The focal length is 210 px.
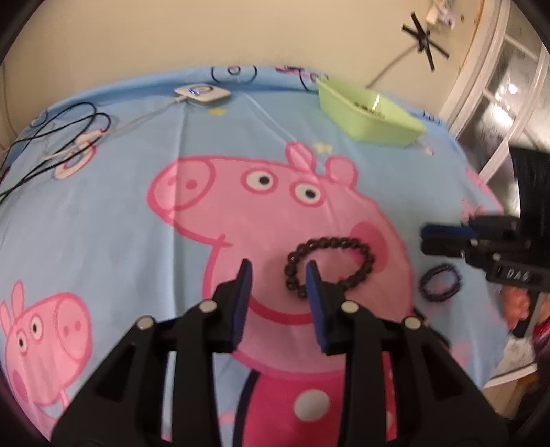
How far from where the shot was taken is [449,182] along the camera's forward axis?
29.0 cm

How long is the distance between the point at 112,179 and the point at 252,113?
0.661ft

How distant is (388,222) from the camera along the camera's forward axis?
7.42 inches

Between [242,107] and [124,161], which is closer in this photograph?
[124,161]

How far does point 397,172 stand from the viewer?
252 millimetres

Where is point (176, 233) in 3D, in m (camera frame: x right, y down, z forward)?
(-0.074, 0.010, 0.142)

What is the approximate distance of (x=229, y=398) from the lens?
8.5 cm

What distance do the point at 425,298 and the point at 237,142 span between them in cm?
24.4

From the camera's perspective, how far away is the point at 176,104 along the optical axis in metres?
0.26

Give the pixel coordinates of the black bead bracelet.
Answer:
(330, 266)

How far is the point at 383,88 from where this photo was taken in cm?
41.8

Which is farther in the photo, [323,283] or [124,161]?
[124,161]

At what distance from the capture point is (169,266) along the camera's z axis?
12.7 cm

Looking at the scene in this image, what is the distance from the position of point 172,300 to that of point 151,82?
0.35 m

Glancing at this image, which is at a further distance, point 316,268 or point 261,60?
point 261,60

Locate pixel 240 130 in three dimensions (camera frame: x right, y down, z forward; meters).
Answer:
(-0.044, -0.108, 0.238)

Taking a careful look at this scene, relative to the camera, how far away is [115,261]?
11.7 cm

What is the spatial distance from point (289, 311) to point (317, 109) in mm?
317
